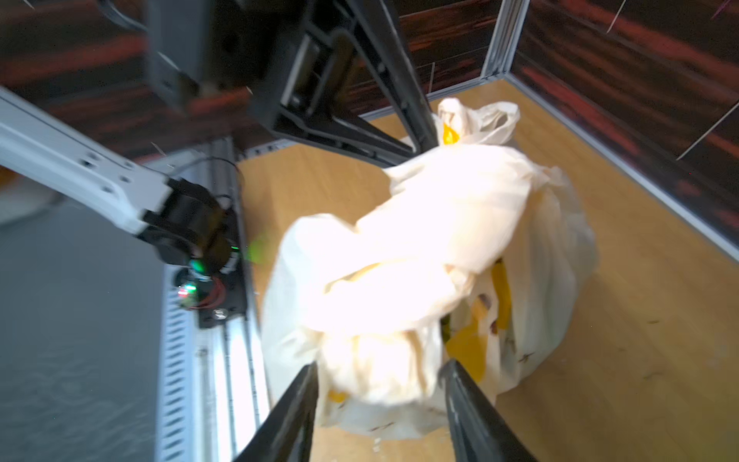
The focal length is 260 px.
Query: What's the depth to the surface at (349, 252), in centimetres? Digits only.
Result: 9.9
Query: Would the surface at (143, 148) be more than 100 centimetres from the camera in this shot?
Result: No
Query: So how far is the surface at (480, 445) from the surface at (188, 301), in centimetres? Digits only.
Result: 43.0
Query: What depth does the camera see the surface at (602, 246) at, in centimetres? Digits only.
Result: 41.5
